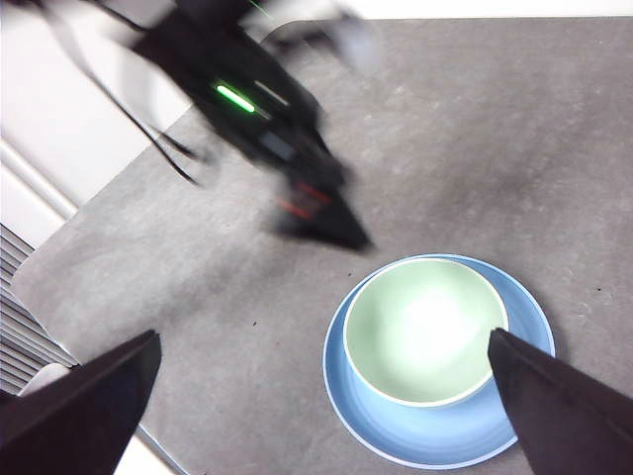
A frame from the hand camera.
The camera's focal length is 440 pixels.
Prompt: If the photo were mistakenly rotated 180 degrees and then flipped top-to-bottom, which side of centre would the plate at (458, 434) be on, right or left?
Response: Left

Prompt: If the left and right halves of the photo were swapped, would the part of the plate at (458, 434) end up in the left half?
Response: Yes

